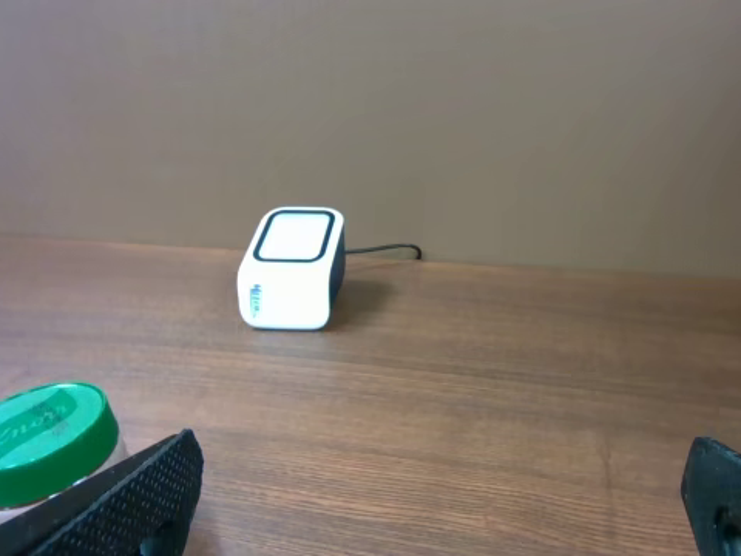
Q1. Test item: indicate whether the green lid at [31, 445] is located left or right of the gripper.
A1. left

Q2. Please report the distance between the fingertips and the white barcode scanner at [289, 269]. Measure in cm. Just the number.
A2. 41.4

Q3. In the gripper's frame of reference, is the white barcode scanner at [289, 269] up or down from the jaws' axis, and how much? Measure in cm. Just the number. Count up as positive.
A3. -12.2

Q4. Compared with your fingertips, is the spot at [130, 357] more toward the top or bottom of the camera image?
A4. top

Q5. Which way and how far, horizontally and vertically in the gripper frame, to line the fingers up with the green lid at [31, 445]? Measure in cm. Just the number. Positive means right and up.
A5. [-19.8, -10.2]

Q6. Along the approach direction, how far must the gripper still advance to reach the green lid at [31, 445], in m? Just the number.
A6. 0.110

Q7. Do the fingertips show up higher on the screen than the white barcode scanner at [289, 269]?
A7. no

